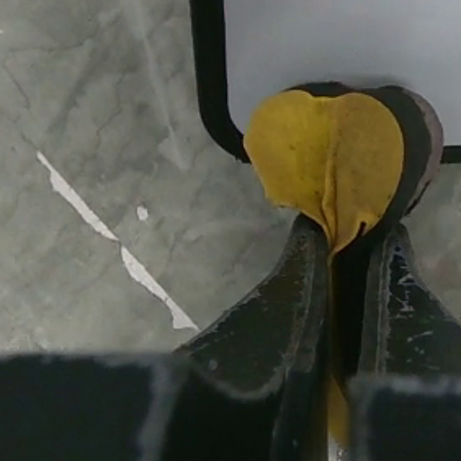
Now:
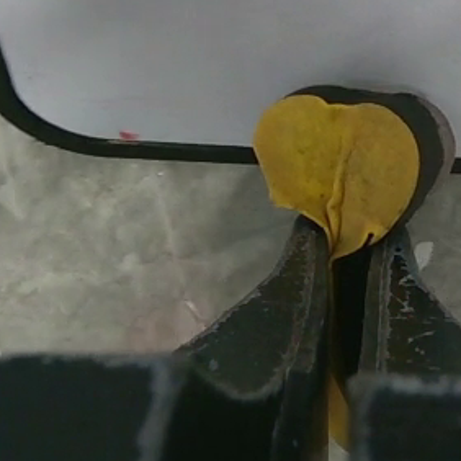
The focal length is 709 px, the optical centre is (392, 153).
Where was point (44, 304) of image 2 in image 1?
[209, 250]
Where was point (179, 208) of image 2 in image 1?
hidden
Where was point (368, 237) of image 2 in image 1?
on the gripper
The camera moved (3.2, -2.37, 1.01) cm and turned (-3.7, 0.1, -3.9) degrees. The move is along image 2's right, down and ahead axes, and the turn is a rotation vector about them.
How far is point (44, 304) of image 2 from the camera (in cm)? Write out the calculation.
Same point in image 1: (209, 250)
Lens distortion: small
Without the rotation = (209, 250) rotated by (3.7, -0.1, 3.9) degrees = (204, 191)
Parallax in x = 204 - 44 = 160 px
Pixels from centre = 204 - 392 = -188 px
Depth = (focal length * move right - pixels from centre * move ahead) / parallax = (709 * 3.2 - (-188) * 1.01) / 160 = (2268.8 - (-189.88)) / 160 = 2458.68 / 160 = 15.4 cm
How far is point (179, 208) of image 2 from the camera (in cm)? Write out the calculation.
Same point in image 1: hidden, so can't triangulate
Depth by eye: about 15.6 cm
